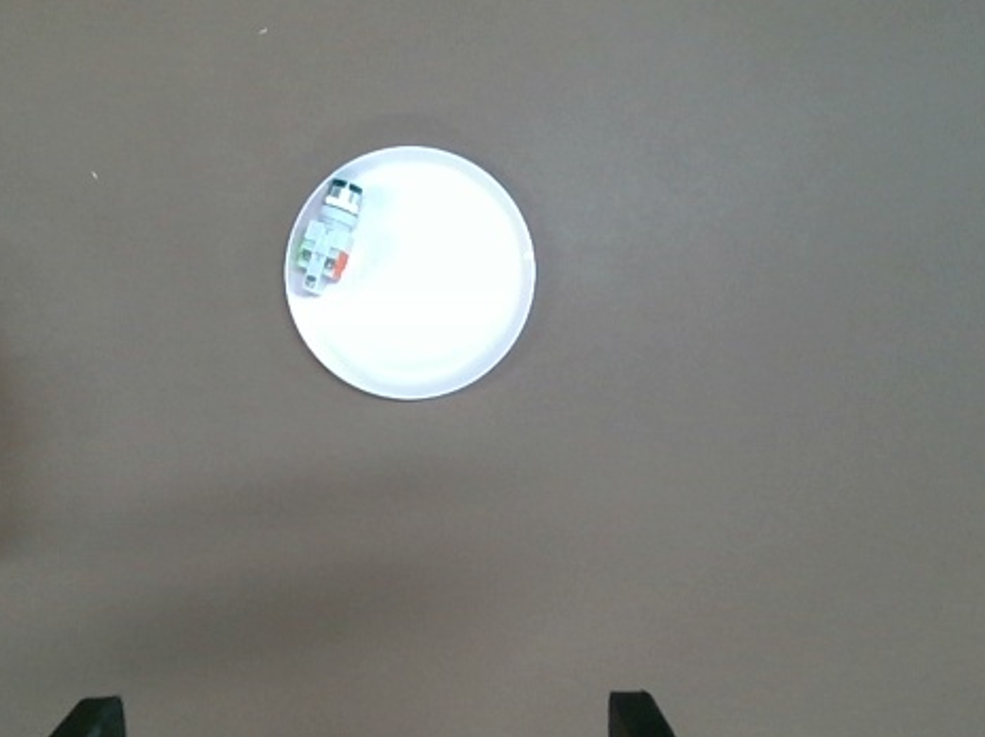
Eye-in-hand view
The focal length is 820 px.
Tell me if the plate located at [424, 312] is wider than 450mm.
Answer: no
